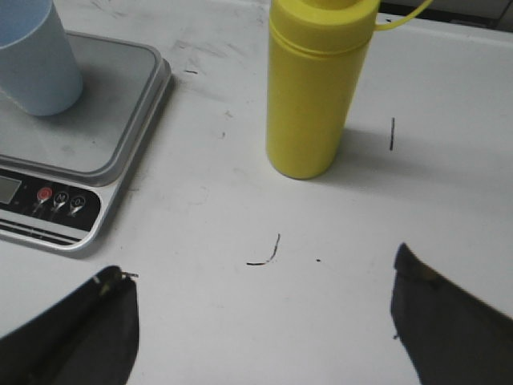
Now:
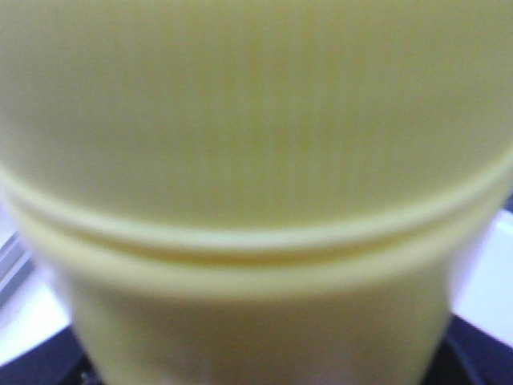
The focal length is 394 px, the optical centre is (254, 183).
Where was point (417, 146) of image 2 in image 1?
out of view
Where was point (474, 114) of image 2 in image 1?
out of view
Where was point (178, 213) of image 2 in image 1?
out of view
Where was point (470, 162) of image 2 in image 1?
out of view
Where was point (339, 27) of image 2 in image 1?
out of view
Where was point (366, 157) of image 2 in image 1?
out of view
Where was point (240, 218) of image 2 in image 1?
out of view
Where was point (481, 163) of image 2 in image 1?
out of view
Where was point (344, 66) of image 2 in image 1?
out of view
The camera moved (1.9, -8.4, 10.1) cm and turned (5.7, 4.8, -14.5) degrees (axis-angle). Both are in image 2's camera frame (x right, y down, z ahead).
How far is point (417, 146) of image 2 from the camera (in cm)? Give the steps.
Match in image 1: out of view, so can't triangulate
Estimated depth ≈ 11.9 cm
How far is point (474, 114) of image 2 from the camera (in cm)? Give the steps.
Match in image 1: out of view, so can't triangulate
Estimated depth ≈ 12.3 cm
